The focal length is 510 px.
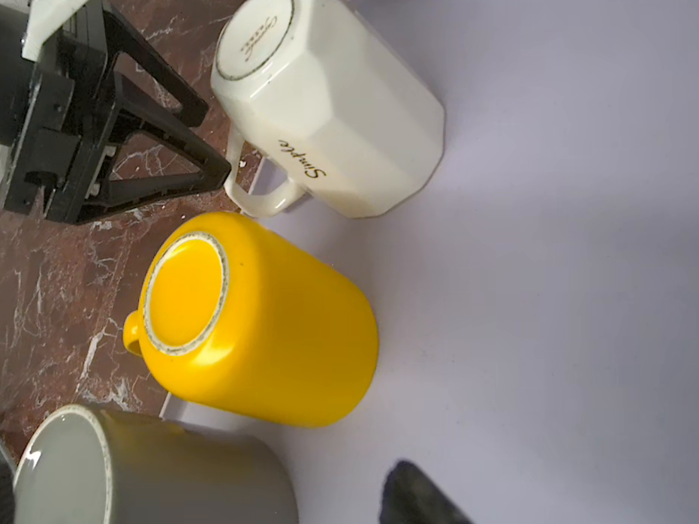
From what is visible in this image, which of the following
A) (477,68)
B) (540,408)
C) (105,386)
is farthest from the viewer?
(105,386)

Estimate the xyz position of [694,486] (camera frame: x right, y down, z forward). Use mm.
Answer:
(102, 64, 212)

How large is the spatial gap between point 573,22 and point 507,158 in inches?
2.72

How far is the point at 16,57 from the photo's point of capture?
0.17 m

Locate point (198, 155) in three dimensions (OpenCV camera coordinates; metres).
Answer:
(-0.069, -0.045, 0.225)

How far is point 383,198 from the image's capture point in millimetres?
282

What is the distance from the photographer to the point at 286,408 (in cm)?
24.1

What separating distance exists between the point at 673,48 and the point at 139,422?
0.880 feet

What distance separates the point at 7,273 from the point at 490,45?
533 millimetres

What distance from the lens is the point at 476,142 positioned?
282 millimetres

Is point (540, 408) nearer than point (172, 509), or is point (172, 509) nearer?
point (172, 509)

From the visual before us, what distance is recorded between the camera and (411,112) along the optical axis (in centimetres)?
26.0

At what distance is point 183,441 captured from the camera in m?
0.23

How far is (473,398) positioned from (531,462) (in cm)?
2.8

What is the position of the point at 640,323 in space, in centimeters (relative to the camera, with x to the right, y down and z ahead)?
(9.9, 1.8, 23.1)

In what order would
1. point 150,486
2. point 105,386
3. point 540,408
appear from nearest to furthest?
point 150,486 < point 540,408 < point 105,386

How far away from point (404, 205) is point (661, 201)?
10.2 cm

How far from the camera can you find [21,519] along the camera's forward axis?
0.649 feet

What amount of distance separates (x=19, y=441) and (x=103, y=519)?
317 millimetres

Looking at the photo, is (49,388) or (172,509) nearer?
(172,509)

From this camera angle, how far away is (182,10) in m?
0.49

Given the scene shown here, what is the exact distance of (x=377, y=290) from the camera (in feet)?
0.94

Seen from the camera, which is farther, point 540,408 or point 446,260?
point 446,260
